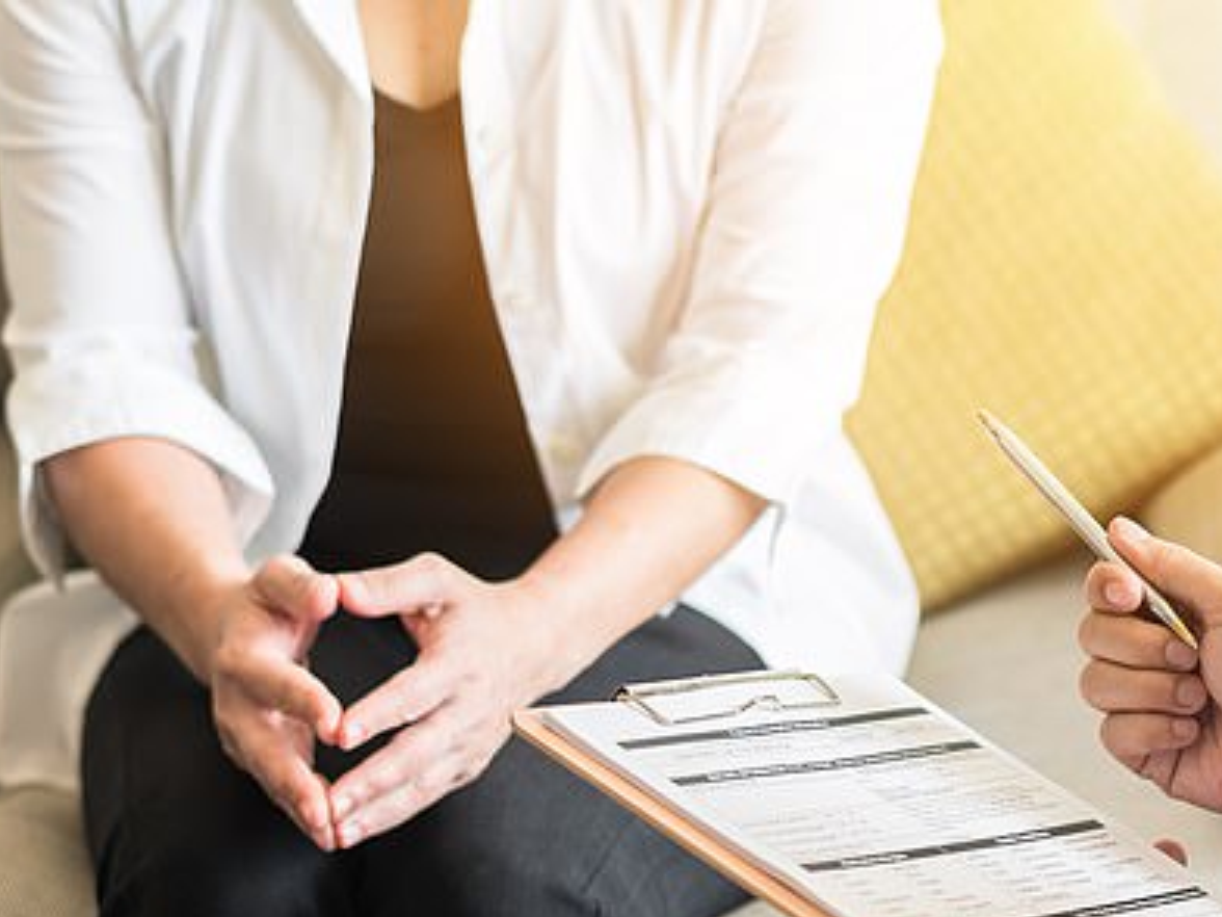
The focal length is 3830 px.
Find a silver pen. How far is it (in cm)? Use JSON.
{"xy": [1080, 519], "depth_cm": 156.4}
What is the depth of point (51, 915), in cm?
192.2
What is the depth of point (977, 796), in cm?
161.2
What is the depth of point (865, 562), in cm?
212.8
